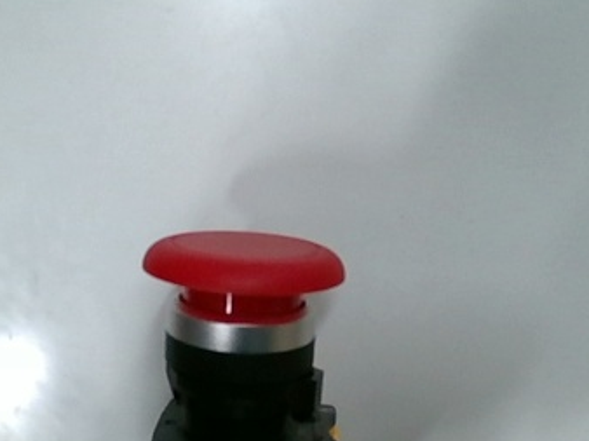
What length does the red cap located at (239,276) have? [cm]
=> 3.7
Guess how far the red cap located at (239,276) is from the lens. [cm]
=> 12.1
